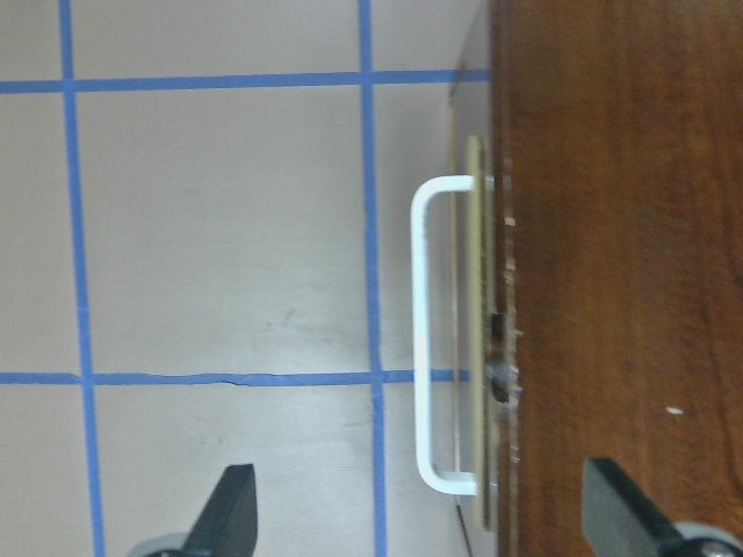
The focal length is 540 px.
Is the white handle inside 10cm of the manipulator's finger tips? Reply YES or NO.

NO.

